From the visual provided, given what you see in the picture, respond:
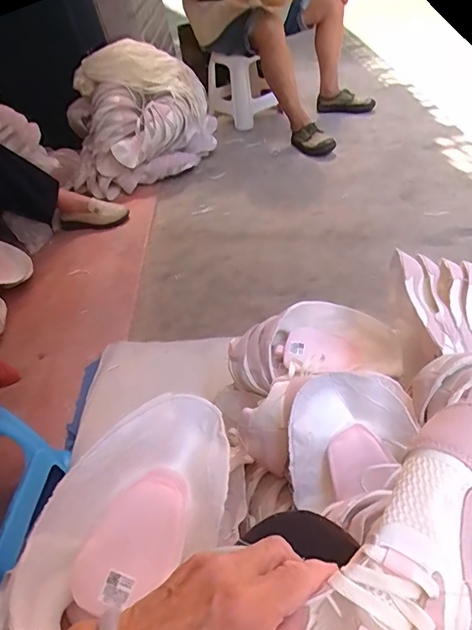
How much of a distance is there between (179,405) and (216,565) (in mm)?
225

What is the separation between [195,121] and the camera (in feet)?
5.936

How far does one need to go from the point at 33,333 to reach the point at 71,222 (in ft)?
1.613

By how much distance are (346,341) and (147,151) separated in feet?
3.933

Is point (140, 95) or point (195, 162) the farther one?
point (195, 162)

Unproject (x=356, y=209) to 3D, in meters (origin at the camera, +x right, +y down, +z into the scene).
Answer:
(0.387, -0.341, 1.526)

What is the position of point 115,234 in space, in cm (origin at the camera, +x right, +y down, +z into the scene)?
(-38.7, -25.6, 151.6)

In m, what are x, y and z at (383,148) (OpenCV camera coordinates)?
(0.576, -0.648, 1.848)

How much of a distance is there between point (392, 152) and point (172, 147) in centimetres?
83.6

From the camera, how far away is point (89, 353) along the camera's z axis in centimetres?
110.5

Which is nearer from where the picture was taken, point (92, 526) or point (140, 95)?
point (92, 526)

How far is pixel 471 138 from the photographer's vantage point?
1.810 meters

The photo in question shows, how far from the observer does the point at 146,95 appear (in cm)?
163.9

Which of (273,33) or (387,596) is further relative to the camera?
(273,33)

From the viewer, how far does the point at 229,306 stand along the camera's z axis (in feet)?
3.884

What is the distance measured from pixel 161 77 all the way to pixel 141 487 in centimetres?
162.6

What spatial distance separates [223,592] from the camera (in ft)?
0.741

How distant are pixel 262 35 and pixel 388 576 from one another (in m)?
1.951

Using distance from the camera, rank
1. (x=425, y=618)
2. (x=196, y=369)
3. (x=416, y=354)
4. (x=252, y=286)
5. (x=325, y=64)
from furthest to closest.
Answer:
(x=325, y=64), (x=252, y=286), (x=196, y=369), (x=416, y=354), (x=425, y=618)

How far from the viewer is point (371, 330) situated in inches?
30.66

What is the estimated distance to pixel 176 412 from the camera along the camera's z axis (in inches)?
17.86

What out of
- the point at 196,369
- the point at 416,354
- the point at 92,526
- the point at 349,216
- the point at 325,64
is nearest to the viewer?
the point at 92,526

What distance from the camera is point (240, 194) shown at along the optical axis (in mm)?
1566
